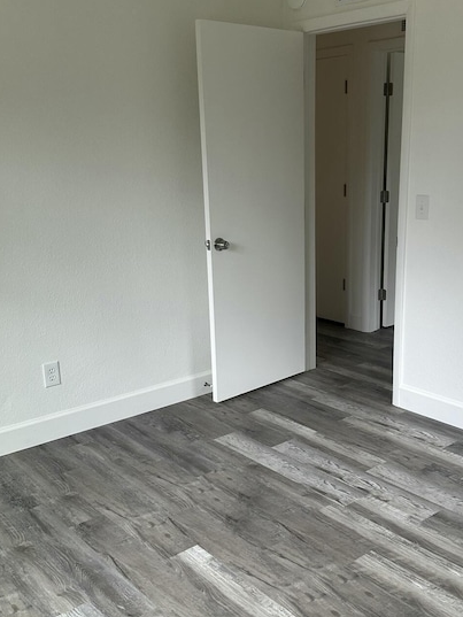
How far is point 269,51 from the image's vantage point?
3.79 meters

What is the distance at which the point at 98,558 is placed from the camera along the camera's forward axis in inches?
98.9

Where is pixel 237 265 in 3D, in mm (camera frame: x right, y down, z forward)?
(34, -235, 3840)

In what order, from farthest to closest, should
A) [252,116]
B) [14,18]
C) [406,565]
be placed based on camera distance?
[252,116]
[14,18]
[406,565]

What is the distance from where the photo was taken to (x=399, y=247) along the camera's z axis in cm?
369

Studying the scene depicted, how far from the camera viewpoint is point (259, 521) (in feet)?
8.91

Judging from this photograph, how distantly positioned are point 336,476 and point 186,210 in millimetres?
1692

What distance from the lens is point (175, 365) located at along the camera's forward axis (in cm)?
397

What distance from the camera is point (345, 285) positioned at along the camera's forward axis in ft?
17.8

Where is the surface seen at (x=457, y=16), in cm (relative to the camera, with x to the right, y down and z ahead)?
(105, -135, 319)

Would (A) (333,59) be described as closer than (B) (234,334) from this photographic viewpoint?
No

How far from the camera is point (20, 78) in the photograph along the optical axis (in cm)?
319

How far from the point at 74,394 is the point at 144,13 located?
6.47 ft

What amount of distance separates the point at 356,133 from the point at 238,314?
2022mm

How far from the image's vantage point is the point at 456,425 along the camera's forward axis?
3524 mm

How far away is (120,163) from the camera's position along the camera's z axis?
11.7 ft

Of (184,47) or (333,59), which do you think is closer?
(184,47)

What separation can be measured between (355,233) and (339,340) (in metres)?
0.84

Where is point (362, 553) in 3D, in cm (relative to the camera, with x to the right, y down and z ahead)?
(48, 90, 247)

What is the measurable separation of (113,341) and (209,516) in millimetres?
1261

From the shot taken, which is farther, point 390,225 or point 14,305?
point 390,225

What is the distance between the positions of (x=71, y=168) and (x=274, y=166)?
116 cm

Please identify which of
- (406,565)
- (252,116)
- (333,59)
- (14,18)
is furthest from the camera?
(333,59)
